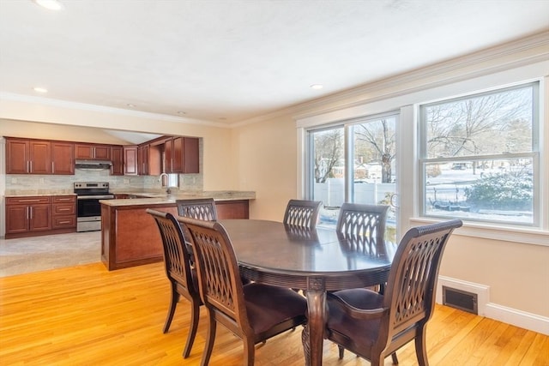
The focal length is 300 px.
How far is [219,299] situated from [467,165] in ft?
8.41

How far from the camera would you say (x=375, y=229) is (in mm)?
2354

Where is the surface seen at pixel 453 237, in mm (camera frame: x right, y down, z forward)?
(1694, 512, 2809)

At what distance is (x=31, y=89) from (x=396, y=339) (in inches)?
178

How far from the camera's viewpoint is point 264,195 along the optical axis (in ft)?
16.8

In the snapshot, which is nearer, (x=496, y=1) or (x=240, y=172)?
(x=496, y=1)

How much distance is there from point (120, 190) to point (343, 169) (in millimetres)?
6277

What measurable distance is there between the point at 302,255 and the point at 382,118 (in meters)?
2.36

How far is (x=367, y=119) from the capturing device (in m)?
3.63

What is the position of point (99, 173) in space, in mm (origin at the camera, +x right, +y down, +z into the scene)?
(-4455, -240, 7531)

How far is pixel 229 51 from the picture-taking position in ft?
8.36

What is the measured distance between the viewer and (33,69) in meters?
2.93

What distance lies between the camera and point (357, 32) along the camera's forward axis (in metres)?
2.23

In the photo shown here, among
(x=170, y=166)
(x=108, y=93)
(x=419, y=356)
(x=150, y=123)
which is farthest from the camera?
(x=170, y=166)

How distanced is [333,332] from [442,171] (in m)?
2.18

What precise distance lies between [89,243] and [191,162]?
7.88 ft

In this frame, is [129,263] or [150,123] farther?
[150,123]

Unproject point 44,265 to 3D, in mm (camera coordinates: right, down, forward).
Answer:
(-3201, 1144, 4121)

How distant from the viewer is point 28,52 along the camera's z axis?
2557 millimetres

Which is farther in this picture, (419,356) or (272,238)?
(272,238)

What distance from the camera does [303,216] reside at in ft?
9.67

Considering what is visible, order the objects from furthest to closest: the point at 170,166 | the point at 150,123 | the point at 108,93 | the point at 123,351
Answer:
the point at 170,166 → the point at 150,123 → the point at 108,93 → the point at 123,351

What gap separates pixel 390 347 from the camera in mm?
1455
